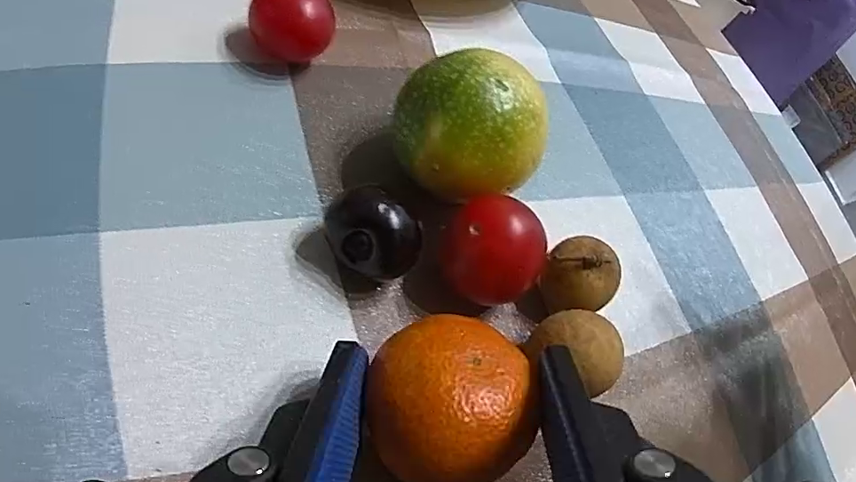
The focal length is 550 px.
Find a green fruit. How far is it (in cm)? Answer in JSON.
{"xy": [468, 116], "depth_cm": 14.6}
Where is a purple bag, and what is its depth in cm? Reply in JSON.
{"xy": [809, 3], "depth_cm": 108.6}
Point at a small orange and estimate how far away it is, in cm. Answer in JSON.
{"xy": [448, 384], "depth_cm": 10.7}
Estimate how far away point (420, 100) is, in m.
0.149
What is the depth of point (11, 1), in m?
0.143
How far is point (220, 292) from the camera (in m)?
0.132
